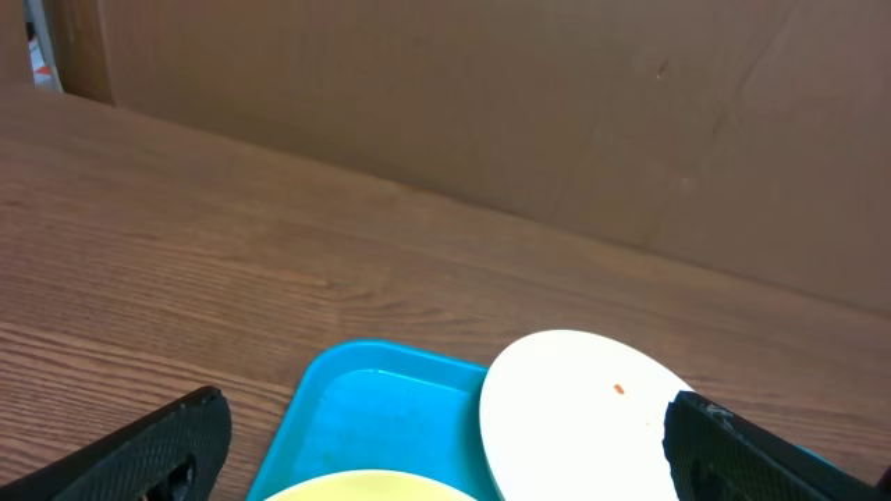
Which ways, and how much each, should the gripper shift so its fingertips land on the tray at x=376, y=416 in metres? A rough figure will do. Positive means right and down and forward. [-0.04, 0.15, 0.14]
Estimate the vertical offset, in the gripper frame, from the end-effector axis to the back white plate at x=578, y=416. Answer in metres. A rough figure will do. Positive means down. 0.17
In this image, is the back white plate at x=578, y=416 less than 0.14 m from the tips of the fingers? no
